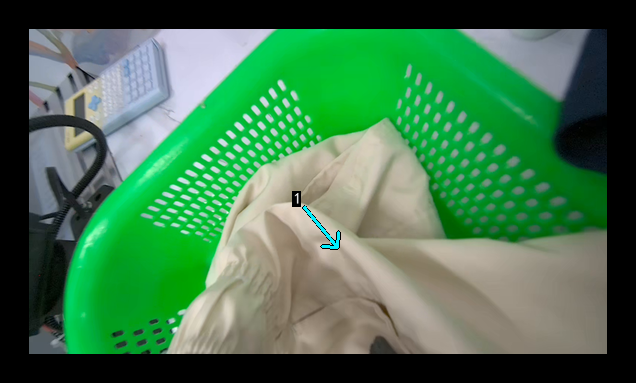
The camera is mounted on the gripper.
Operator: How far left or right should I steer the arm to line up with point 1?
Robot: Right 1.6 centimeters
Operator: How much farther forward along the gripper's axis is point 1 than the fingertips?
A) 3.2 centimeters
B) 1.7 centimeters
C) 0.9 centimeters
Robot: A) 3.2 centimeters
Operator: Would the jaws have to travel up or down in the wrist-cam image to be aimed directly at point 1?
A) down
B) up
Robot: B) up
